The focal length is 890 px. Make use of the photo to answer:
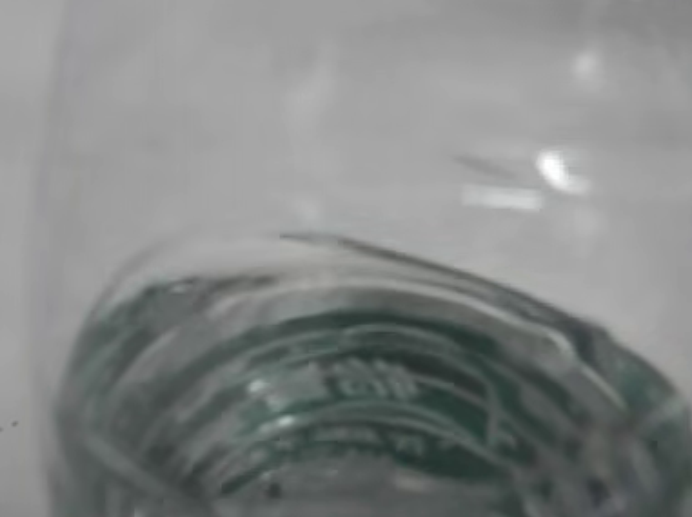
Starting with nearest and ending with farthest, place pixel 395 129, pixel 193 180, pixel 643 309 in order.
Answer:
1. pixel 643 309
2. pixel 193 180
3. pixel 395 129

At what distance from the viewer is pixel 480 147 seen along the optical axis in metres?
0.367

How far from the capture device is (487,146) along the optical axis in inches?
14.53

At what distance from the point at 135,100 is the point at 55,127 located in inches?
1.47

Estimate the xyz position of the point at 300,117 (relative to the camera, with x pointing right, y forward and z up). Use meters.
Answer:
(-0.019, 0.374, 0.059)

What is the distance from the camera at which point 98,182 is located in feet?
1.028

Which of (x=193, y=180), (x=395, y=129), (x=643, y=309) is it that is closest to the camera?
(x=643, y=309)

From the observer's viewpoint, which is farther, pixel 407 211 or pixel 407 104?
pixel 407 104

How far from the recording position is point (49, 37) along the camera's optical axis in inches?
17.21

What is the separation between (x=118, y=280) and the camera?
0.261 meters

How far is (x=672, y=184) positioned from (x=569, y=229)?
0.064 m

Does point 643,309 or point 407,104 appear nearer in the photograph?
point 643,309

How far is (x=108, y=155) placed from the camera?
331 mm

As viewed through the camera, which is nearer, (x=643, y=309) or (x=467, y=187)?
(x=643, y=309)

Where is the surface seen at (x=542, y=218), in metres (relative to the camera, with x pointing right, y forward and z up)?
(0.070, 0.318, 0.014)

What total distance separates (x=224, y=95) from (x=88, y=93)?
0.057 metres

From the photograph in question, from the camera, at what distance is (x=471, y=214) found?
31.8cm

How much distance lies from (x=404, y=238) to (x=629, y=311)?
0.248 feet

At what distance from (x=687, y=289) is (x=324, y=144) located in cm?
14.7

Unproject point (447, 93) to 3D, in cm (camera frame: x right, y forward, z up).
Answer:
(4.6, 40.9, 7.6)

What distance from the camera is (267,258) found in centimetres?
27.9

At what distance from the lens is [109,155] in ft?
1.086

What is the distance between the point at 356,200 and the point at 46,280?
0.112 meters
